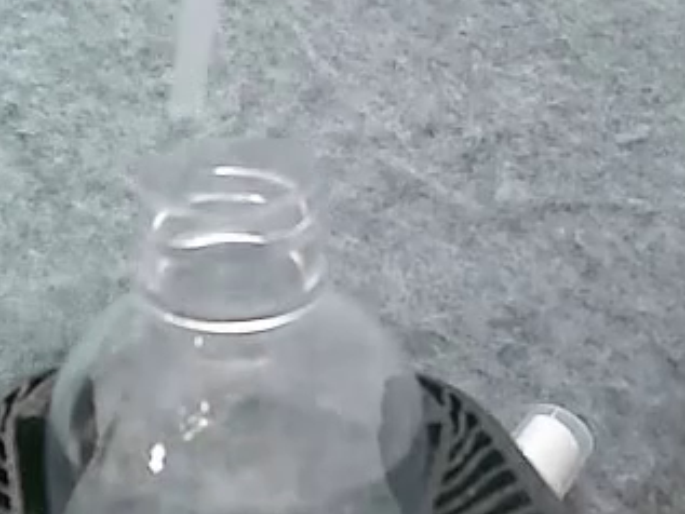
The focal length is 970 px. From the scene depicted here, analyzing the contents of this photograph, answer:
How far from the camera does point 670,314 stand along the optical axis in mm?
290

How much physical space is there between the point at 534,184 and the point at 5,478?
231 mm

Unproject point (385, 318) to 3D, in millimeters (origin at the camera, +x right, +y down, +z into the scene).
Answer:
(12, 17, 266)

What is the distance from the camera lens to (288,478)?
11.6 cm

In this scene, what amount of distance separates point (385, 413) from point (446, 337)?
15.0cm

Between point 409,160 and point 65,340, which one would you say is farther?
point 409,160

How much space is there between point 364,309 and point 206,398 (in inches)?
5.97

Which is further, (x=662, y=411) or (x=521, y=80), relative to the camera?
(x=521, y=80)

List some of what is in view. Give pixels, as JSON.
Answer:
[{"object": "clear bottle", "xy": [215, 424]}]

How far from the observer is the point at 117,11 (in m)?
0.314

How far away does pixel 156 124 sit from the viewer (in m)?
0.289

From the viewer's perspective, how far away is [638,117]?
1.107 ft

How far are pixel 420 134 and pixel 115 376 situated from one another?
0.208 metres

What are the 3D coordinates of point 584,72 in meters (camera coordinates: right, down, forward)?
(0.085, -0.065, 0.345)

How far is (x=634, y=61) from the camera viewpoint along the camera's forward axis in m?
0.354

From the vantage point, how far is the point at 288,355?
0.388ft

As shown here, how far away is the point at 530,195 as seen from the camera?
305 mm
